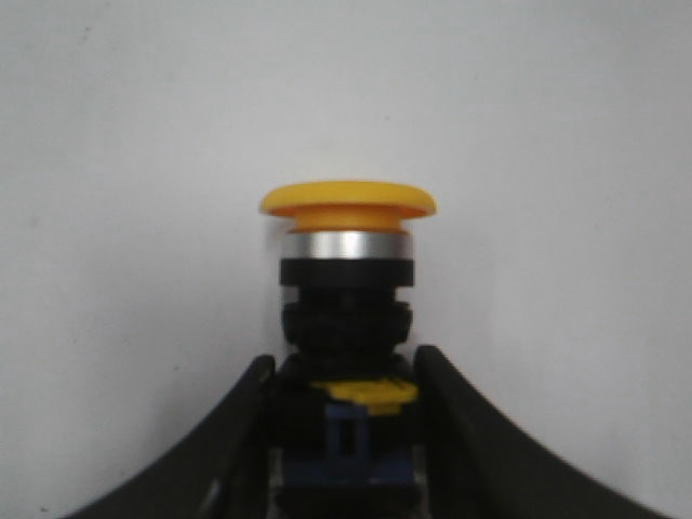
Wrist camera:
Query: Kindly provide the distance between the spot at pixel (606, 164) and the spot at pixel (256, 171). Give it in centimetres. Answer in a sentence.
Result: distance from the spot at pixel (606, 164) to the spot at pixel (256, 171) is roughly 9.6 centimetres
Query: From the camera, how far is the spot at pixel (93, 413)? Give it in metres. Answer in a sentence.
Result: The distance from the camera to the spot at pixel (93, 413) is 0.129 metres.
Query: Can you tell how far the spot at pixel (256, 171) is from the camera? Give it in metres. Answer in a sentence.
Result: From the lens, the spot at pixel (256, 171) is about 0.136 metres away.
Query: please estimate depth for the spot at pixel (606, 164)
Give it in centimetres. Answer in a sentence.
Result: The range from the camera to the spot at pixel (606, 164) is 14.9 centimetres.
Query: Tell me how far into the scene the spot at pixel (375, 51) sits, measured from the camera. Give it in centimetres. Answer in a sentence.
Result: From the viewpoint of this photo, the spot at pixel (375, 51) is 14.1 centimetres away.
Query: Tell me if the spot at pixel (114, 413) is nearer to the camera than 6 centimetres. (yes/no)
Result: No
